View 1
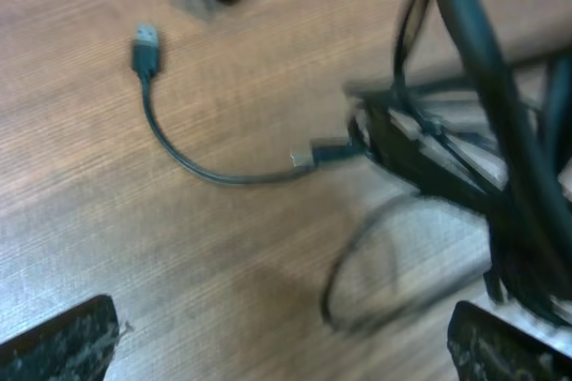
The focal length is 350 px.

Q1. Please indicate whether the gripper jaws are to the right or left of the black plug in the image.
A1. right

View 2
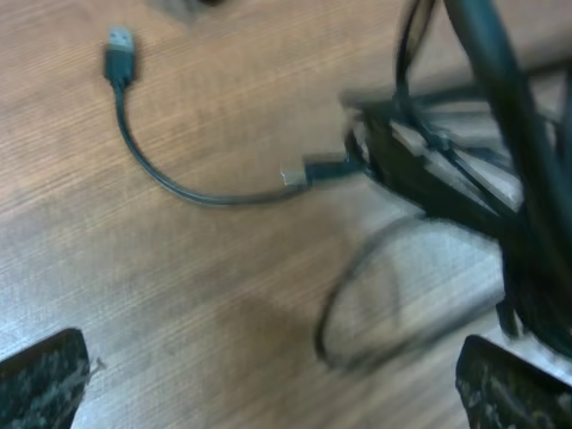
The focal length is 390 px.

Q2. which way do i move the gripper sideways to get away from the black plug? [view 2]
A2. right

